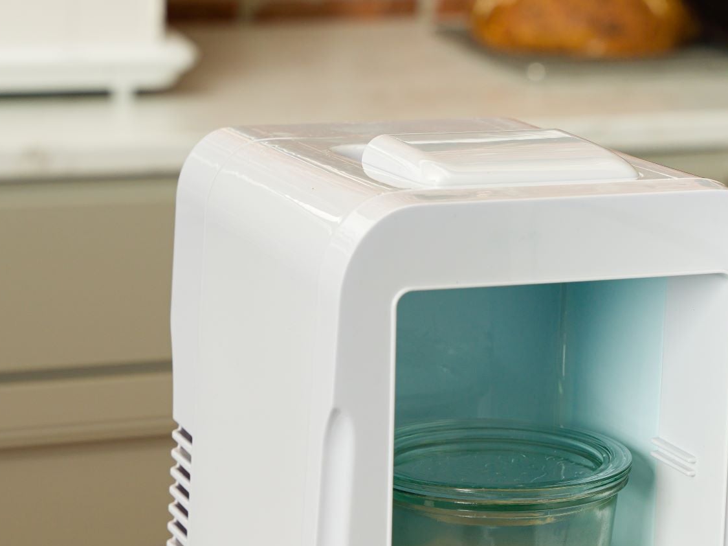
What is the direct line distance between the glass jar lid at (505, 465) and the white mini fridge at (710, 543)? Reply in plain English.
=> Measured point to point, the glass jar lid at (505, 465) and the white mini fridge at (710, 543) are 112 millimetres apart.
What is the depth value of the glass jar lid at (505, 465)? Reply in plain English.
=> The glass jar lid at (505, 465) appears at a camera distance of 1236 millimetres.
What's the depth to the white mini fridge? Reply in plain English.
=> From the viewpoint of this photo, the white mini fridge is 1178 millimetres away.
